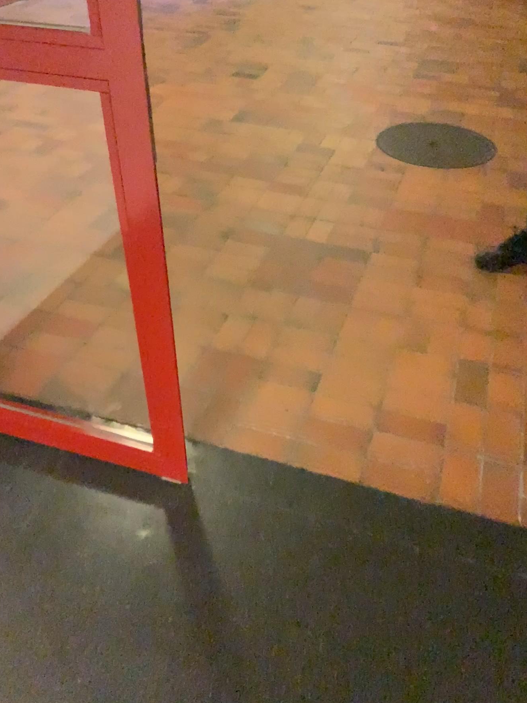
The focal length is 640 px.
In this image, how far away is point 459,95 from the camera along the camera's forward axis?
436cm

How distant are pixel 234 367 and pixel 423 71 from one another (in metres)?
3.63

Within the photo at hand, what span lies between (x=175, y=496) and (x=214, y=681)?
0.49 meters

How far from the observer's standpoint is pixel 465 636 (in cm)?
140

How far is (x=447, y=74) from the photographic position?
184 inches

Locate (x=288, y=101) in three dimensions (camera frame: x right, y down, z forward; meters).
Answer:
(0.17, -1.65, 4.21)

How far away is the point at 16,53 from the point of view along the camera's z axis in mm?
1117

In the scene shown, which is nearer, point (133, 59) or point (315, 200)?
point (133, 59)

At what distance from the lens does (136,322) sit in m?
1.40

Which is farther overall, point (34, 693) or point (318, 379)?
point (318, 379)

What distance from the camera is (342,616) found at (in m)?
1.43

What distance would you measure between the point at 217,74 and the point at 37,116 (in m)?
2.95

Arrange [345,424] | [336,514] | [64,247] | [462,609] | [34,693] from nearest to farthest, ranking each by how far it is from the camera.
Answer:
[34,693] → [462,609] → [336,514] → [345,424] → [64,247]

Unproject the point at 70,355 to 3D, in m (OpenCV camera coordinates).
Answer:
(-0.64, 0.01, 2.12)

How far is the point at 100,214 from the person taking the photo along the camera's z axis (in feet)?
8.73

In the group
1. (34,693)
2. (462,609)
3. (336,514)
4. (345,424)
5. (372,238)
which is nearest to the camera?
(34,693)

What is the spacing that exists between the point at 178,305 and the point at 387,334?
76 centimetres

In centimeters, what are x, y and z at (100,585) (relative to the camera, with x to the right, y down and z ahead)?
(-38, 54, 149)

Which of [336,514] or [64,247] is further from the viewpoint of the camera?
[64,247]

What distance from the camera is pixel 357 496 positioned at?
169 cm

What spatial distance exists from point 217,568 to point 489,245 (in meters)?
1.91

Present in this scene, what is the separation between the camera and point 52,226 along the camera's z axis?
7.57 feet

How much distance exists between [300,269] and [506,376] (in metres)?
0.91
